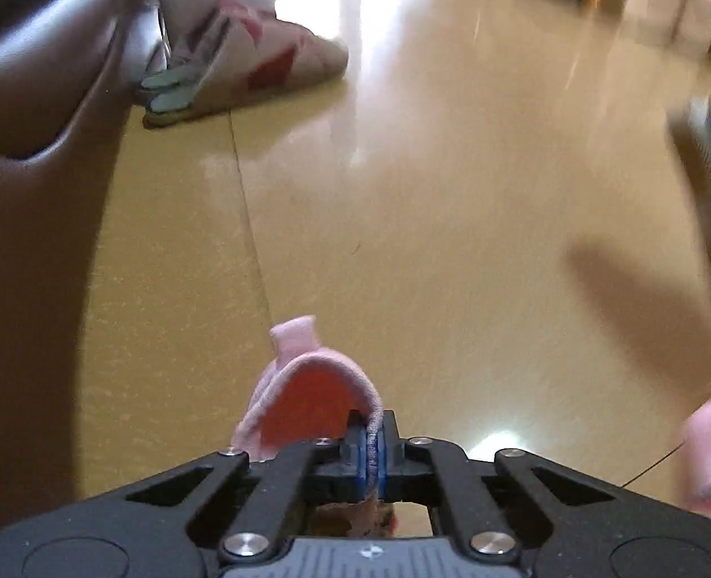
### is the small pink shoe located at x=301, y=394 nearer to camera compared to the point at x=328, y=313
yep

